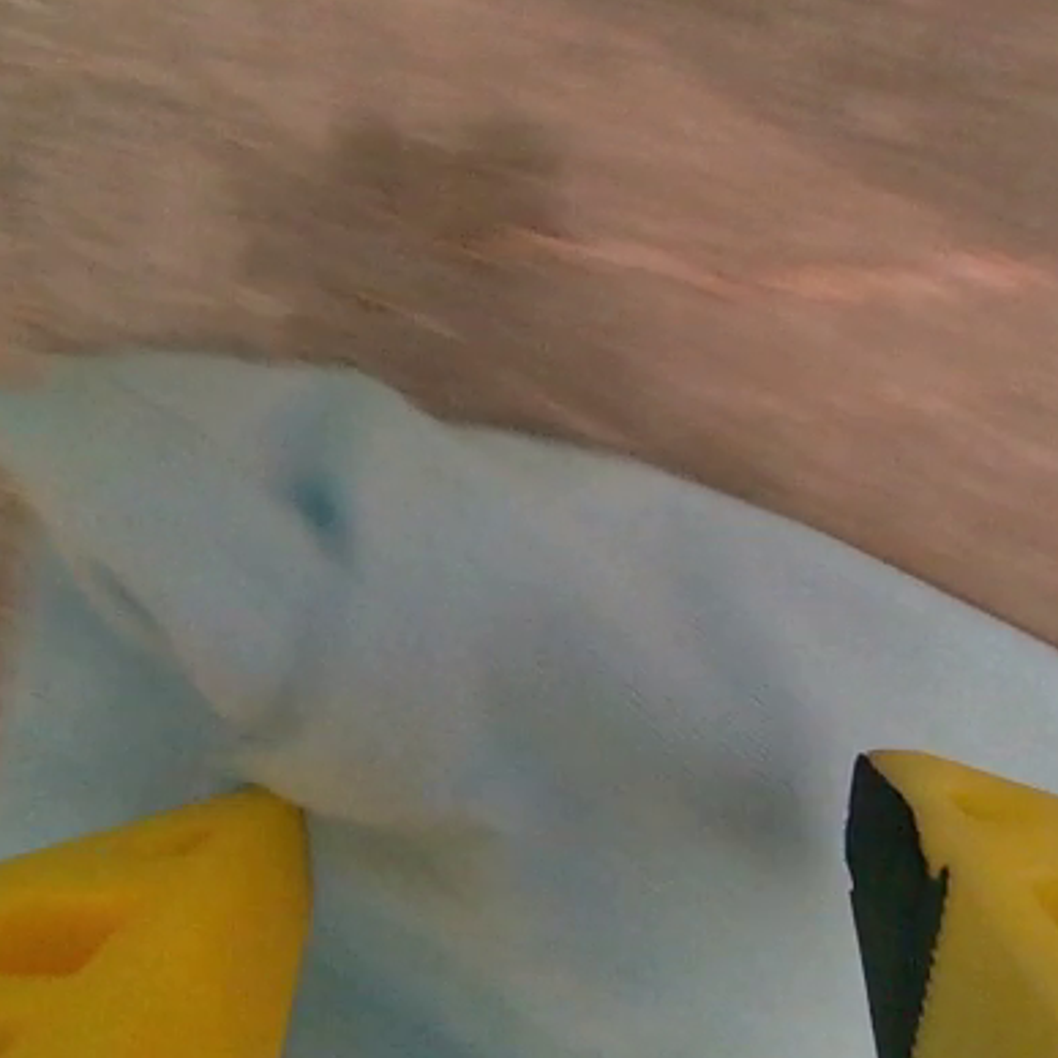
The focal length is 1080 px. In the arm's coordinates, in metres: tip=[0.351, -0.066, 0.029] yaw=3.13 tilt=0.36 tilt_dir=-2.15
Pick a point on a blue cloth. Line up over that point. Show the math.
Blue cloth: pixel (565, 696)
Spot straight below the gripper: (555, 758)
Error right in the image ≈ 0.001 m
Error up in the image ≈ 0.006 m
Image right, in the arm's axes = (cos(yaw), sin(yaw)) = (cos(3.13), sin(3.13)) = (-1.000, 0.012)
Image up, in the arm's axes = (-sin(yaw), cos(yaw)) = (-0.012, -1.000)
Move = error right × image right + error up × image up = 0.001 × (-1.000, 0.012) + 0.006 × (-0.012, -1.000) = (-0.001, -0.006) m
Target = tip + move = (0.351, -0.066) + (-0.001, -0.006) = (0.350, -0.072) m
Distance to move = √((-0.001)² + (-0.006)²) = 0.006 m
Already lined up (within 0.02 m)? 0.006 < 0.02, so yes
